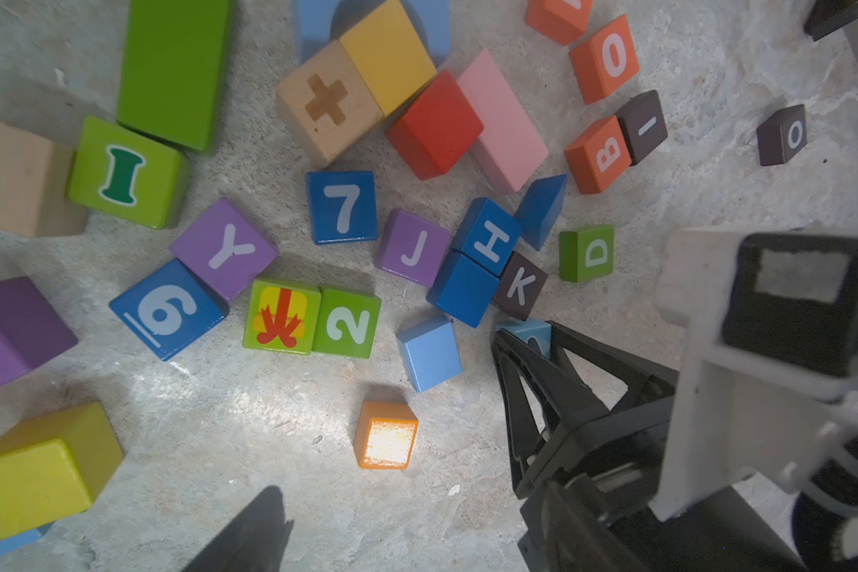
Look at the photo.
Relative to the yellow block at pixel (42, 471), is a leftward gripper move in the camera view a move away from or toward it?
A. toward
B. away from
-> A
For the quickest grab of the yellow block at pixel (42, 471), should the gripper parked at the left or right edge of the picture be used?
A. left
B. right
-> A
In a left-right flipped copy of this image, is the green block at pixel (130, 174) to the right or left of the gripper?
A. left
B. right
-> B
